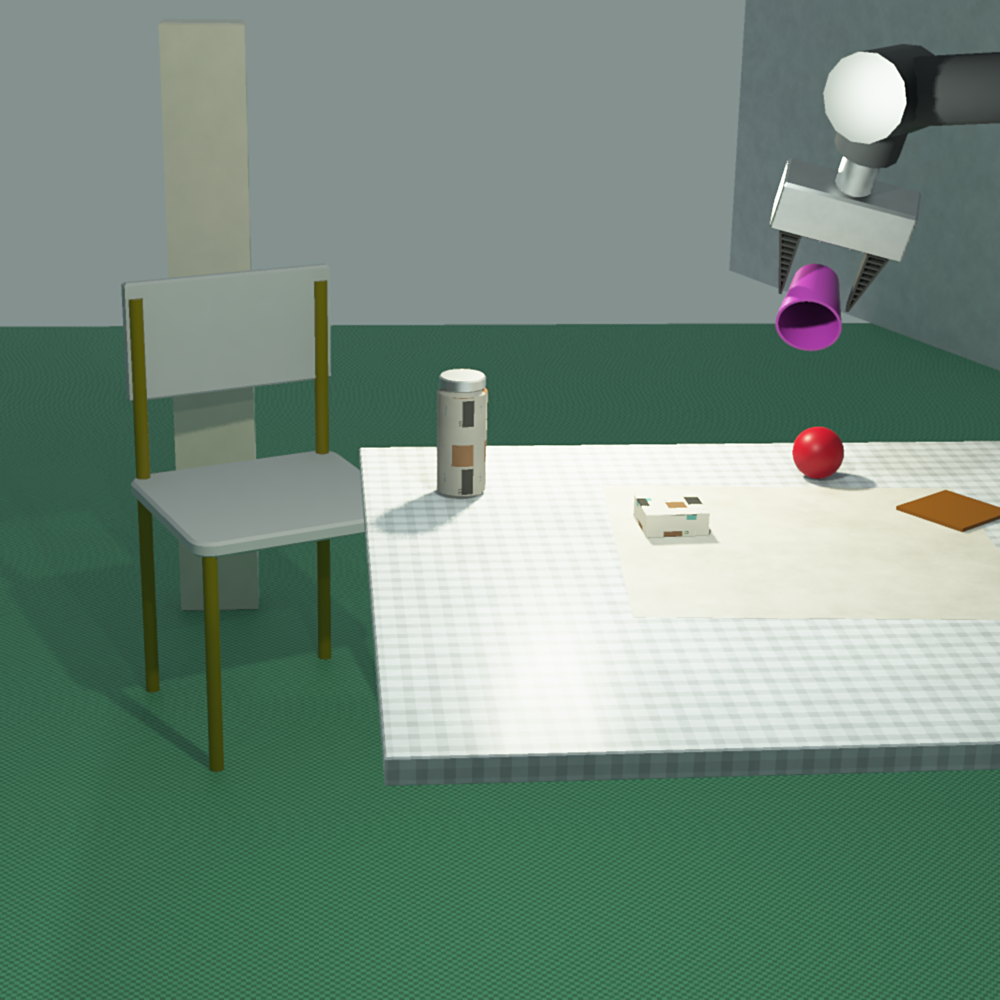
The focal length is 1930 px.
Find the depth of the jar at column 461, row 434. I need it in feet. Use a full sentence. Answer: The jar at column 461, row 434 appears at a camera distance of 7.7 ft.
Find the depth of the cup at column 811, row 309. I need it in feet. Use a full sentence. Answer: The cup at column 811, row 309 appears at a camera distance of 7.3 ft.
Find the depth of the tile at column 952, row 510. I need it in feet. Use a full sentence. Answer: The tile at column 952, row 510 appears at a camera distance of 7.8 ft.
Find the depth of the box at column 671, row 515. I need it in feet. Use a full sentence. Answer: The box at column 671, row 515 appears at a camera distance of 7.5 ft.
